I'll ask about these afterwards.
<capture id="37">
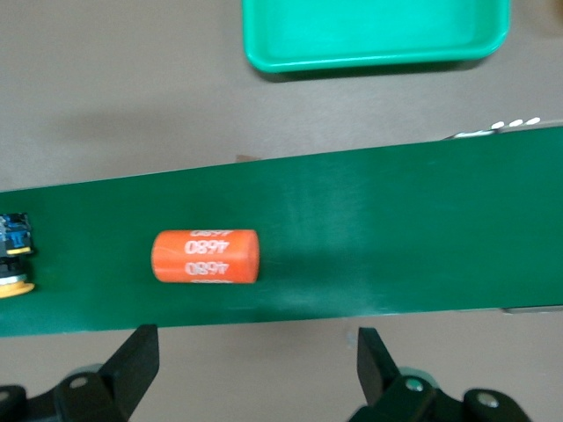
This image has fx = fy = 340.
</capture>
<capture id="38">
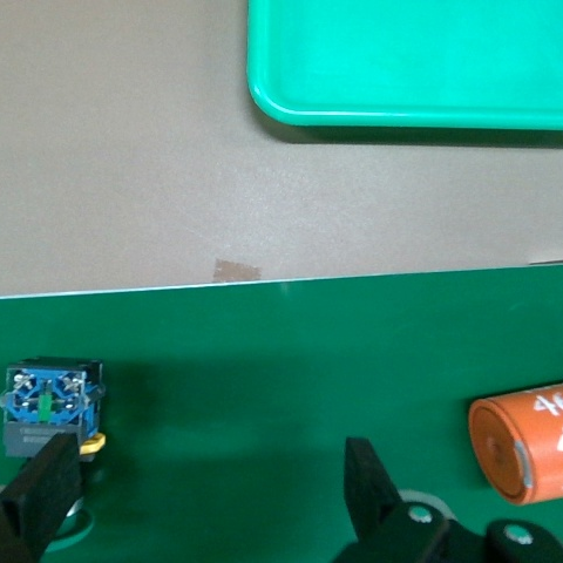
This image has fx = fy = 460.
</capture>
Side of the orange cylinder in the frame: right.
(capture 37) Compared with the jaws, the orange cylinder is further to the left in the image.
